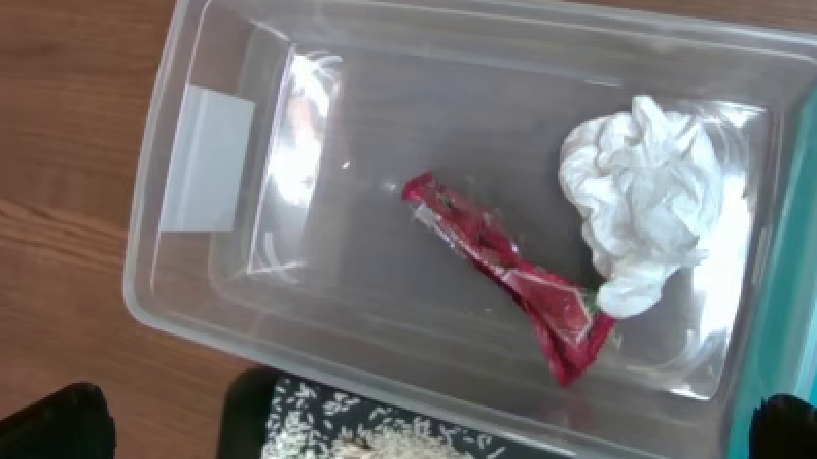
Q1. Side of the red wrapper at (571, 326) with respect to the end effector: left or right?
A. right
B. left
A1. A

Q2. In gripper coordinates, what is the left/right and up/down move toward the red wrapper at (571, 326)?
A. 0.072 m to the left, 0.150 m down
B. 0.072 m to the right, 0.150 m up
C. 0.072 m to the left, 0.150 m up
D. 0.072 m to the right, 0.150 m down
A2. D

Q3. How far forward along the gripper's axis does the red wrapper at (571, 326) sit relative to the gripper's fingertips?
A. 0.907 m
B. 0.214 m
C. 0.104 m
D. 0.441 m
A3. B

